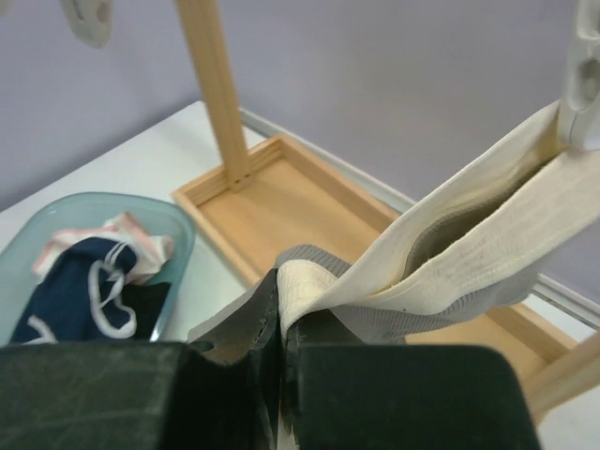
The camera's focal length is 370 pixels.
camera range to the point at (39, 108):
26.0 inches.
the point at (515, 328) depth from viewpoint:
18.4 inches.
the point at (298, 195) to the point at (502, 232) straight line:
21.5 inches.
